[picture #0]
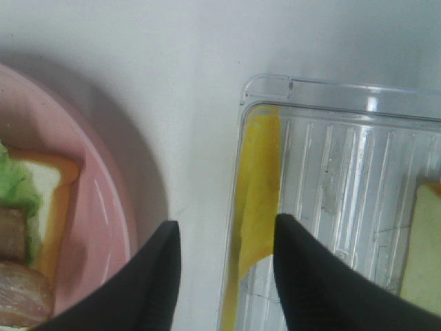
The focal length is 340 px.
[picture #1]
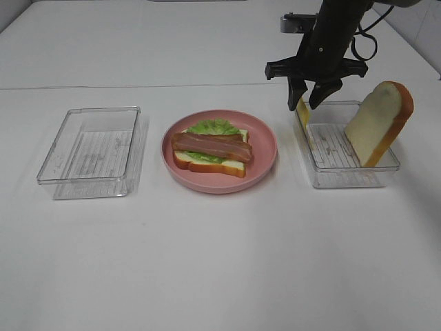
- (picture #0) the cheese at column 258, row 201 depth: 0.18 m
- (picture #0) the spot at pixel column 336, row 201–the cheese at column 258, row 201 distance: 0.05 m
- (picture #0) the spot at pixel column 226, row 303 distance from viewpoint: 0.21 m
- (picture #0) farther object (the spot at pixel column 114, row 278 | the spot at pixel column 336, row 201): The spot at pixel column 336, row 201
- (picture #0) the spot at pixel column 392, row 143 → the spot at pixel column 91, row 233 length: 0.18 m
